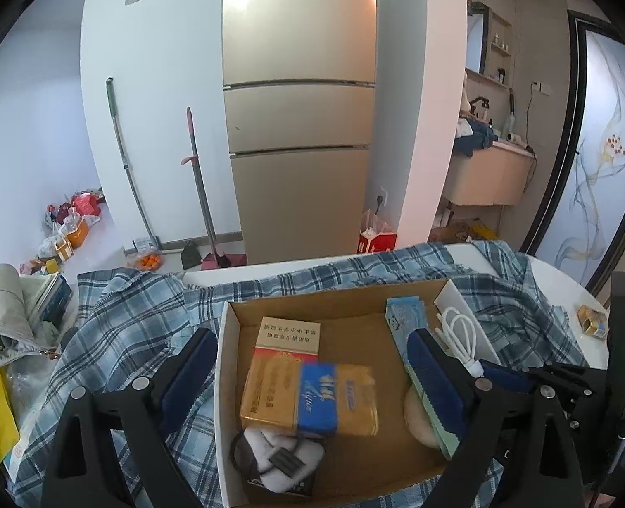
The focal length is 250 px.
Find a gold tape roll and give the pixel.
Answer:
[591,319]

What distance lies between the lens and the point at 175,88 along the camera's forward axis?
961 mm

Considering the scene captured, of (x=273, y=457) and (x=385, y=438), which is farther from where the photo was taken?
(x=385, y=438)

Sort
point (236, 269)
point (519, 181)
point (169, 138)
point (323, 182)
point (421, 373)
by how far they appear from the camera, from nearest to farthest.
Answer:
point (421, 373) < point (236, 269) < point (323, 182) < point (169, 138) < point (519, 181)

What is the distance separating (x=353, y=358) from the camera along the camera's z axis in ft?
0.74

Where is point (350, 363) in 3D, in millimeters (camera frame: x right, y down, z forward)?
(35, 102, 222)

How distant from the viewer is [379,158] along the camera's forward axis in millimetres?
1344

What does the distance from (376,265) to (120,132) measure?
150.8 centimetres

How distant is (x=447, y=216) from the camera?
1754mm

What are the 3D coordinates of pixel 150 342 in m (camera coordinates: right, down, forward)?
(-0.168, 0.091, 0.213)

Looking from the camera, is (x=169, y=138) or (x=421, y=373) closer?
(x=421, y=373)

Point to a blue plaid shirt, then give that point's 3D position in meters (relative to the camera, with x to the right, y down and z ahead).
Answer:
(118, 311), at (-0.221, 0.064, 0.221)

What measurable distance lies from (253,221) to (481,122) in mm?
1258

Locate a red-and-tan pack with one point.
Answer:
(289, 332)

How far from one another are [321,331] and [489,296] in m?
0.22

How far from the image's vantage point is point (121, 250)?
1.51 meters

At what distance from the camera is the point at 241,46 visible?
579 millimetres

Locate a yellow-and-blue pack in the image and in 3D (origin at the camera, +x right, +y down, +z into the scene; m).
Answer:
(312, 397), at (0.000, 0.097, 0.152)

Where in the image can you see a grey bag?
(7, 314)

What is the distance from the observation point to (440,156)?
1.05 metres

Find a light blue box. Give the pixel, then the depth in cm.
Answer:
[404, 311], 24.0 cm

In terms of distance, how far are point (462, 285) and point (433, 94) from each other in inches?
38.61

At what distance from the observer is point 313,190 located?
0.96 metres
